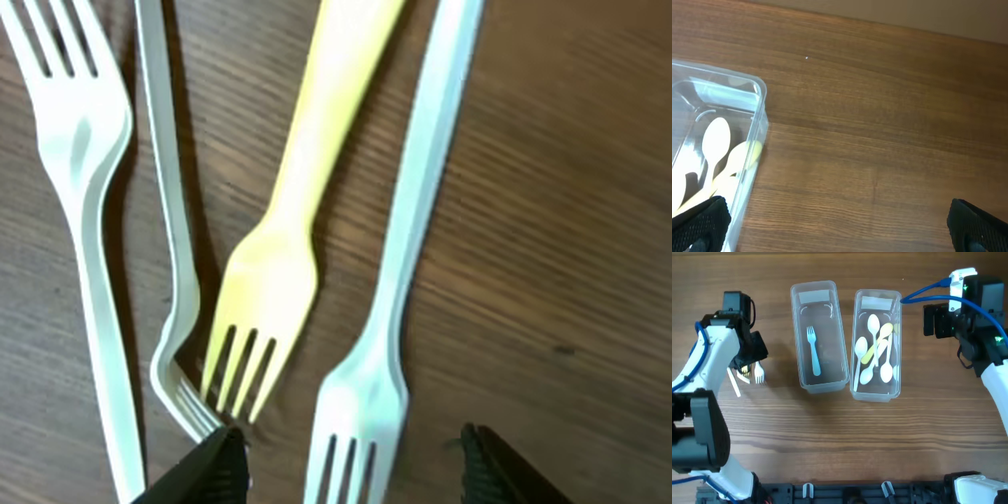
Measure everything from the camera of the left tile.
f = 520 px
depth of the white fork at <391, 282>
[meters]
Approximately 0.15 m.

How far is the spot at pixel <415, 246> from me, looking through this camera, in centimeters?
About 15 cm from the camera.

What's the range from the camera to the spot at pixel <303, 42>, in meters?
Around 0.14 m.

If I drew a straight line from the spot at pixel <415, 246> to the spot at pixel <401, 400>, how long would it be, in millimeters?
I'd say 47 mm.

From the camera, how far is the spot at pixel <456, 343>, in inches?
Approximately 6 in.

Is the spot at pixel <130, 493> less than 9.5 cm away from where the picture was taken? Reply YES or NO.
NO

